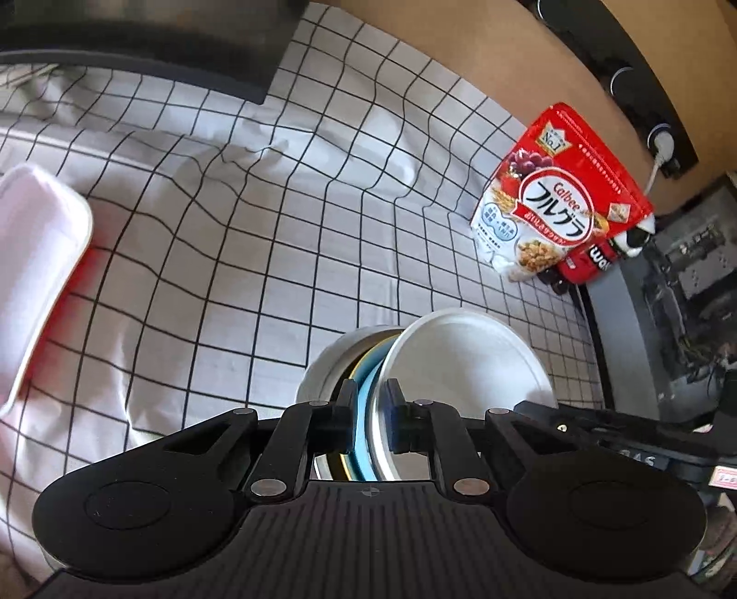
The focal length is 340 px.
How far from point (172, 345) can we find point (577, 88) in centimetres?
56.4

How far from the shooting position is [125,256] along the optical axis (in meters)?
0.209

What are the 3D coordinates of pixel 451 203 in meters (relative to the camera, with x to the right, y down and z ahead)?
(0.121, -0.147, 0.483)

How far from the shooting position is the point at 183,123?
1.026ft

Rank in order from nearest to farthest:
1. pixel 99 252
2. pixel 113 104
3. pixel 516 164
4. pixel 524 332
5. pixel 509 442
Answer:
pixel 509 442
pixel 99 252
pixel 113 104
pixel 516 164
pixel 524 332

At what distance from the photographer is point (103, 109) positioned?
0.260 meters

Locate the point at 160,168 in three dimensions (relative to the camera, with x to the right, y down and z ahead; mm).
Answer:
(-179, -115, 238)

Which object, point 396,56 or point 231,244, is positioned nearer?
point 231,244

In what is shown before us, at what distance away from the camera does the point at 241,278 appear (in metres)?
0.294

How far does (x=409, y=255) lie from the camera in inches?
16.42

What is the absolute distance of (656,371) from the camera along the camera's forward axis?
41.6 centimetres

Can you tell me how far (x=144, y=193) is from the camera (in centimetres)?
22.6

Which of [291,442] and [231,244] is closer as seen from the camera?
[291,442]

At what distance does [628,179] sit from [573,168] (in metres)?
0.086

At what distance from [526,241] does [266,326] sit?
0.367 m

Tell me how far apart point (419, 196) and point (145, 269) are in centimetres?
34.7

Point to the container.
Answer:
(32, 258)

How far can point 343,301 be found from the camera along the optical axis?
0.340m
